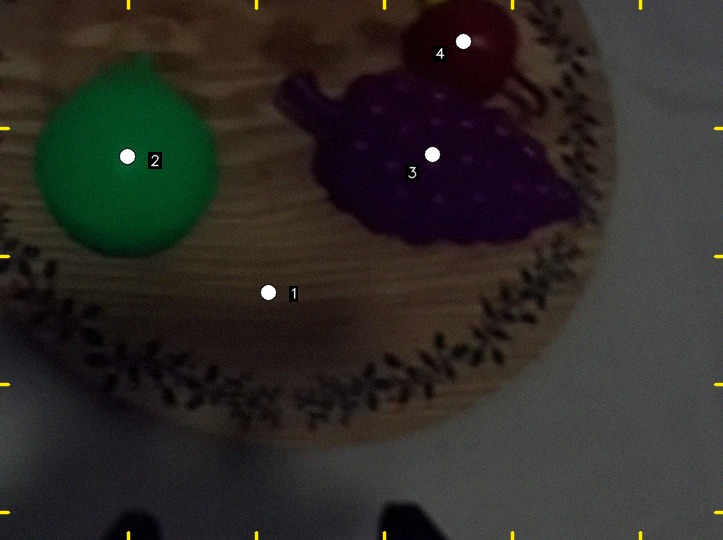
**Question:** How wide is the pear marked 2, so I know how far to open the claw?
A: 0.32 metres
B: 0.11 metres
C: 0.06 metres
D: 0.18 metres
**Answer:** C

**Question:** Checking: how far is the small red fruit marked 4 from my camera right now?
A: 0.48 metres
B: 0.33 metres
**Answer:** B

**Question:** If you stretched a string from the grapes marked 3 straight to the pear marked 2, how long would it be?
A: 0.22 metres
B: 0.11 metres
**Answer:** B

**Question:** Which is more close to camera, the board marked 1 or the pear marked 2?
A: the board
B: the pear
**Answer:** B

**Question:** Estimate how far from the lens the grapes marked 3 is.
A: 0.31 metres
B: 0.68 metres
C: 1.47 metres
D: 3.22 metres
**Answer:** A

